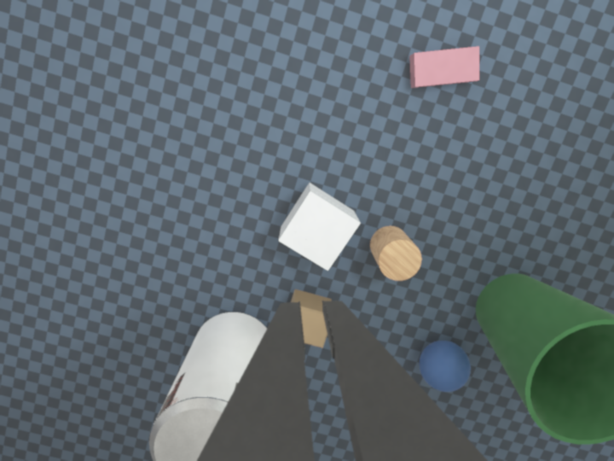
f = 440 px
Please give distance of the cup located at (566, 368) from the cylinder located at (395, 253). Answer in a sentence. The estimated distance from the cylinder located at (395, 253) to the cup located at (566, 368) is 15.4 centimetres.
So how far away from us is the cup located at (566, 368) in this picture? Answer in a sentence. From where the picture was taken, the cup located at (566, 368) is about 32.2 centimetres away.
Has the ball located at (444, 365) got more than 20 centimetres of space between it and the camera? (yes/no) Yes
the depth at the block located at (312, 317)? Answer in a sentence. The depth of the block located at (312, 317) is 33.1 centimetres.
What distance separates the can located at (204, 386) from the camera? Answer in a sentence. The can located at (204, 386) sits 26.1 centimetres from the camera.
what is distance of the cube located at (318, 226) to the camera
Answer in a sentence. Seen from the camera, the cube located at (318, 226) lies at a depth of 30.5 centimetres.
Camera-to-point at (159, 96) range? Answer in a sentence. In this image, the depth of the point at (159, 96) is roughly 32.2 centimetres.
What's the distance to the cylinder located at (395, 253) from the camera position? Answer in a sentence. The camera is separated from the cylinder located at (395, 253) by 31.1 centimetres.
